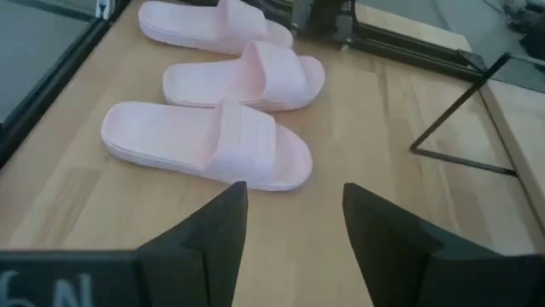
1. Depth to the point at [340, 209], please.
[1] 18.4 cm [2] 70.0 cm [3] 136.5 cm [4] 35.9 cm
4
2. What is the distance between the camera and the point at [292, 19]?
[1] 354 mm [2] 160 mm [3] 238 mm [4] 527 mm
4
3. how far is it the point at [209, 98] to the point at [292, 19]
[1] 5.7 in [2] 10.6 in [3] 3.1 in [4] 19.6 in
2
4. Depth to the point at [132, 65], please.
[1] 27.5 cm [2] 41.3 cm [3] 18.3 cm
2
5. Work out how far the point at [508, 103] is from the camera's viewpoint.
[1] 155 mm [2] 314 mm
2
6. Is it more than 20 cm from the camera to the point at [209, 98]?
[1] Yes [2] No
1
